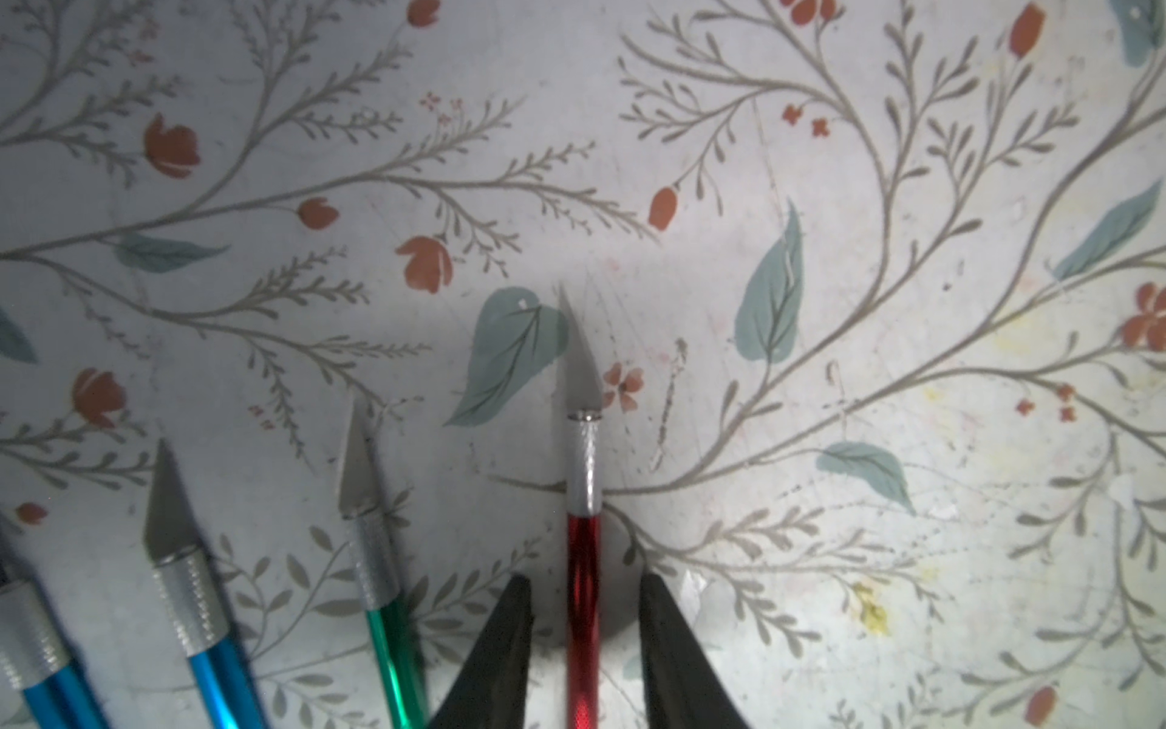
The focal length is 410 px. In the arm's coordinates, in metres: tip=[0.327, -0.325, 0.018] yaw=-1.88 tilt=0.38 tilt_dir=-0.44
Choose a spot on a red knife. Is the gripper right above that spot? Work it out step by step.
Red knife: at (582, 624)
Where the gripper would land: (582, 594)
Gap right in the image ≈ 0.000 m
Gap up in the image ≈ -0.005 m
Image right, in the arm's axes = (cos(yaw), sin(yaw)) = (cos(-1.88), sin(-1.88)) = (-0.304, -0.953)
Image up, in the arm's axes = (-sin(yaw), cos(yaw)) = (0.953, -0.304)
Move = gap right · image right + gap up · image up = 0.000 · (-0.304, -0.953) + (-0.005) · (0.953, -0.304) = (-0.005, 0.002) m
Goal = tip + move = (0.327, -0.325) + (-0.005, 0.002) = (0.322, -0.323) m
Distance to move = √((-0.005)² + 0.002²) = 0.005 m
Lined up (within 0.02 m)? 0.005 < 0.02, so yes
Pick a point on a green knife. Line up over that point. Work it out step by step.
Green knife: at (390, 638)
Where the gripper would land: (582, 594)
Gap right in the image ≈ -0.043 m
Gap up in the image ≈ -0.006 m
Image right, in the arm's axes = (cos(yaw), sin(yaw)) = (cos(-1.88), sin(-1.88)) = (-0.304, -0.953)
Image up, in the arm's axes = (-sin(yaw), cos(yaw)) = (0.953, -0.304)
Move = gap right · image right + gap up · image up = -0.043 · (-0.304, -0.953) + (-0.006) · (0.953, -0.304) = (0.007, 0.043) m
Goal = tip + move = (0.327, -0.325) + (0.007, 0.043) = (0.334, -0.282) m
Distance to move = √(0.007² + 0.043²) = 0.044 m
Lined up before moving (within 0.02 m)? 0.044 ≥ 0.02, so no
